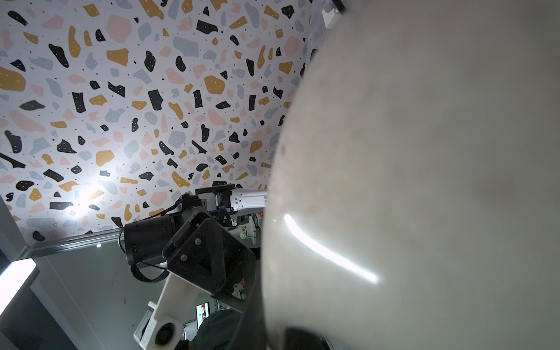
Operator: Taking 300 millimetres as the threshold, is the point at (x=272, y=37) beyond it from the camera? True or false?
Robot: True
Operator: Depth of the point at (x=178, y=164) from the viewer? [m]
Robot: The depth is 0.727 metres.
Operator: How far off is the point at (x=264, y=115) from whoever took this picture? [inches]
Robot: Its depth is about 29.8 inches.
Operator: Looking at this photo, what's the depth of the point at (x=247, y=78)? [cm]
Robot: It's roughly 68.4 centimetres from the lens.
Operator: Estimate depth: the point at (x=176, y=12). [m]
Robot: It's roughly 0.551 metres from the lens.
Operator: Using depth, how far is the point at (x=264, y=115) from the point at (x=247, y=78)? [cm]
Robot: Looks like 13.6 centimetres.
